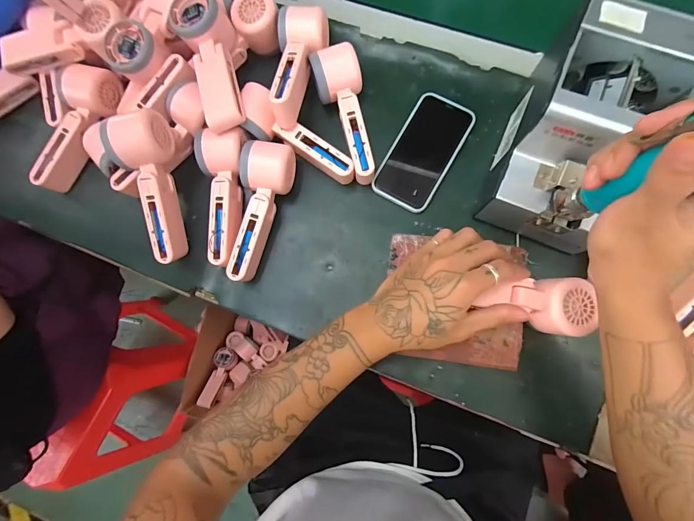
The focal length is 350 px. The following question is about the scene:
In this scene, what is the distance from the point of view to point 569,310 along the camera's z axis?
0.34 metres

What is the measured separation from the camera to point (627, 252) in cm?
22.8

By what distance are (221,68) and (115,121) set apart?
12.5 centimetres

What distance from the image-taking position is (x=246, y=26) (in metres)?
0.43

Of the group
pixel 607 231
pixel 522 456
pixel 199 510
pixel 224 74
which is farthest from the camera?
pixel 522 456

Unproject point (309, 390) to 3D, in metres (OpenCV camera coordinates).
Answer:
(-0.035, 0.122, 0.326)

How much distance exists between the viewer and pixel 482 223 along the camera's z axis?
418mm

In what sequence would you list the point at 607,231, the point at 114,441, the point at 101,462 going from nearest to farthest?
the point at 607,231
the point at 101,462
the point at 114,441

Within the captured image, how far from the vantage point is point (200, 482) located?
309 millimetres

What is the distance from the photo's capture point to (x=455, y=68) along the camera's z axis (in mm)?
443

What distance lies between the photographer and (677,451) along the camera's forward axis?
10.13 inches

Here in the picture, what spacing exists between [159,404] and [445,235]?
1.20 metres

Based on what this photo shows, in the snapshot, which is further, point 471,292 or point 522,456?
point 522,456

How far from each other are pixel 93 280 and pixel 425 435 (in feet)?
2.38

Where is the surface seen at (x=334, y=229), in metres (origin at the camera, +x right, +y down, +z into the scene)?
(-0.016, -0.039, 0.432)

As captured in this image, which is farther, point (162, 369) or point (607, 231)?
point (162, 369)

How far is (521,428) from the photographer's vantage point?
1.262 ft

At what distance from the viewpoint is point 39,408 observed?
21.12 inches

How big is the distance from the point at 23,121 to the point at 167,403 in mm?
977

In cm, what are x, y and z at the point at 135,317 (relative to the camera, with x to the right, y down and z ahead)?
(-68.9, 18.5, 113.0)

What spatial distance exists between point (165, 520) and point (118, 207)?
40.6cm

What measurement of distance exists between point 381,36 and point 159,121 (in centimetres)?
29.9
